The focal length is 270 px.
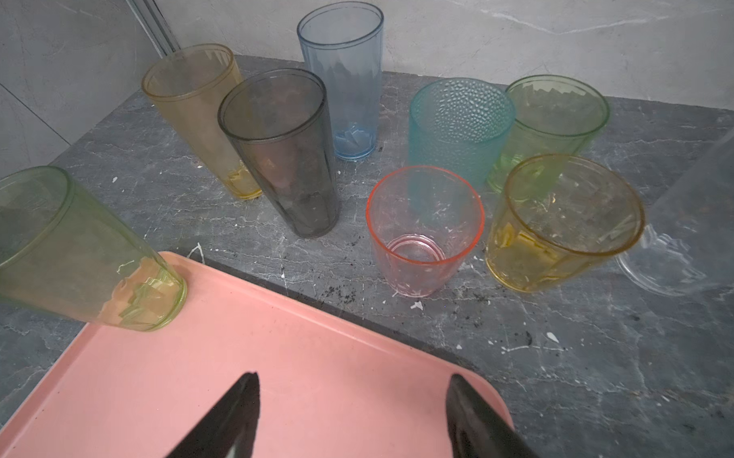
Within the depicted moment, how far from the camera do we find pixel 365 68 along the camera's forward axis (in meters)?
0.26

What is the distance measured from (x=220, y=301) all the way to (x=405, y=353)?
18.7cm

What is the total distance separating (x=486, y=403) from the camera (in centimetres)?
7.7

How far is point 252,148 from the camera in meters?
0.18

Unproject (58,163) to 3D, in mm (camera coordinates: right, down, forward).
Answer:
(-496, -99, 405)

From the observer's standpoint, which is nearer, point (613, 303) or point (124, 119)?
point (613, 303)

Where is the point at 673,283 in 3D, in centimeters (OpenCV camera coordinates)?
(26.4, 4.4, 25.0)

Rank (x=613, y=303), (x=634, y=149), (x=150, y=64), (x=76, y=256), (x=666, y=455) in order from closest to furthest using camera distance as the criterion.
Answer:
(x=76, y=256) < (x=666, y=455) < (x=613, y=303) < (x=634, y=149) < (x=150, y=64)

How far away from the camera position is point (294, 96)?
0.750 feet

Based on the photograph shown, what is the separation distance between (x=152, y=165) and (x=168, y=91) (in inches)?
7.51

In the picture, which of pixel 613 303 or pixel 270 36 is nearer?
pixel 613 303

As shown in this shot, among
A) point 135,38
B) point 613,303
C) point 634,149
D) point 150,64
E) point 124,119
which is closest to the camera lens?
point 613,303

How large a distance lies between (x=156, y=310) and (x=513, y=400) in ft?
1.02

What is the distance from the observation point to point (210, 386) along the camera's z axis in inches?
8.87

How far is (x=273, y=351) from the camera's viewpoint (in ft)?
0.78

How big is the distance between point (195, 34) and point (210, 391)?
667 mm

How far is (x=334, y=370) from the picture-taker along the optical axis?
0.23 meters

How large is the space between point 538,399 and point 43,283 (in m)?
0.35

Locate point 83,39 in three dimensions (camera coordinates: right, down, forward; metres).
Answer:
(-0.526, -0.332, 0.473)

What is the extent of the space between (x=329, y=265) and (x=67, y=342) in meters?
0.28

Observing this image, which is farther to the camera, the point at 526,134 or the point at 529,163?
the point at 526,134

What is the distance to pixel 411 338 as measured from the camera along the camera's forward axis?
0.24 m

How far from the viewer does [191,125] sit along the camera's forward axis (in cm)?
23.7
